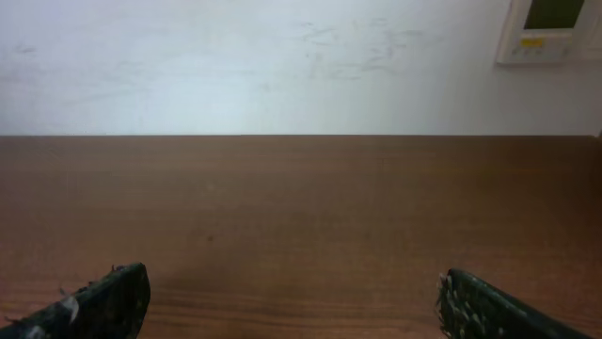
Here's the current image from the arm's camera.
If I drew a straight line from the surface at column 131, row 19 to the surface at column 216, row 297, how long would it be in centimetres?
50.3
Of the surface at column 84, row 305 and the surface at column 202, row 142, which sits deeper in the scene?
surface at column 202, row 142
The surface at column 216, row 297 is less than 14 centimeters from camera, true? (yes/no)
No
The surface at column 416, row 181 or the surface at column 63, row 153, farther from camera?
surface at column 63, row 153
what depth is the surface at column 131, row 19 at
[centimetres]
53.2
